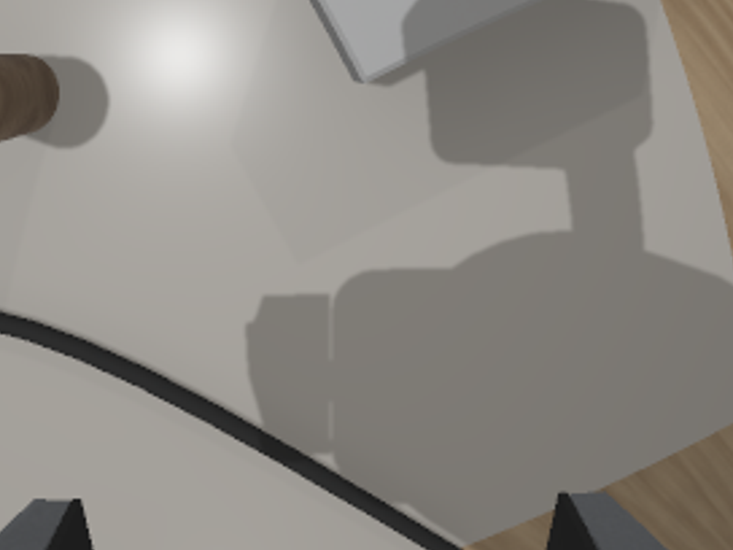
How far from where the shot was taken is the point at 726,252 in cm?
18.7

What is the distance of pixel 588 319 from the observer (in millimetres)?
190

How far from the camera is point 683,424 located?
20.5cm

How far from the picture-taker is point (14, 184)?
0.541 ft

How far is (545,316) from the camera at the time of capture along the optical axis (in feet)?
0.62

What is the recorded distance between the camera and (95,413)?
0.19 metres

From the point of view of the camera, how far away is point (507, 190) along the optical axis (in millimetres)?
177

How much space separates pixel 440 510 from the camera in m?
0.21

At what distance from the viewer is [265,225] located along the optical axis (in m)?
0.17
